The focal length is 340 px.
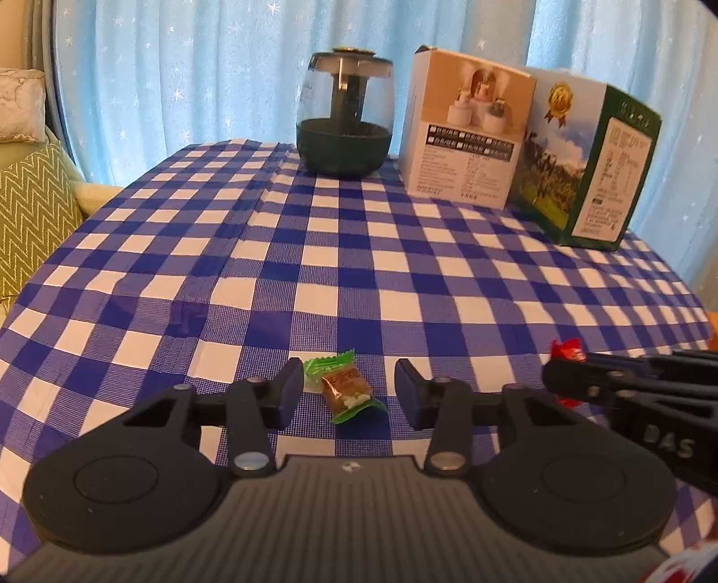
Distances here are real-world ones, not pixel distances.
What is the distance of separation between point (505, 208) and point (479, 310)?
239 millimetres

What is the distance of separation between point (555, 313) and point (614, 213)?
0.210m

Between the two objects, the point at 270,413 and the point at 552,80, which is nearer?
the point at 270,413

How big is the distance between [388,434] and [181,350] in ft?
0.419

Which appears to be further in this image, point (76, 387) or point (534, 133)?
point (534, 133)

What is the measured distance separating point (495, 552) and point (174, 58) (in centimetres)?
93.9

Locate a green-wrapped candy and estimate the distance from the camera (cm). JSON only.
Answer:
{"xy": [343, 387], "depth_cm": 16.4}

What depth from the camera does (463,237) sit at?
0.323 m

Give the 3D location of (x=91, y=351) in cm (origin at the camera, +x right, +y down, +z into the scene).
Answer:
(-16.5, 4.4, 16.4)

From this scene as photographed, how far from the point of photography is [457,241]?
31.5cm

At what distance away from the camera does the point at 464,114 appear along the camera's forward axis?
0.334 meters

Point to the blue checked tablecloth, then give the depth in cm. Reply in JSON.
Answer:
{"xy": [359, 269], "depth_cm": 26.0}

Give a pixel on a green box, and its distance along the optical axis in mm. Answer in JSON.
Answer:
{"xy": [588, 166], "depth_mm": 282}

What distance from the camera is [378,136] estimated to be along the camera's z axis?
1.313 ft

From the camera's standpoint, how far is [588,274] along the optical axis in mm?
296

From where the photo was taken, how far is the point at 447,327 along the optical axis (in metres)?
0.221

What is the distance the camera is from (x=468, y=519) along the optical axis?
43 millimetres

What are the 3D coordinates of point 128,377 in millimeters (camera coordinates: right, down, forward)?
(-128, 55, 158)

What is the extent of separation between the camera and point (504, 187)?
38.4cm

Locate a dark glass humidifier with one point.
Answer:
(343,115)

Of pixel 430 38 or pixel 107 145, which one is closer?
pixel 430 38

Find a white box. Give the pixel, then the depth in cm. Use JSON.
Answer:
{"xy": [465, 130], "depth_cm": 34.6}
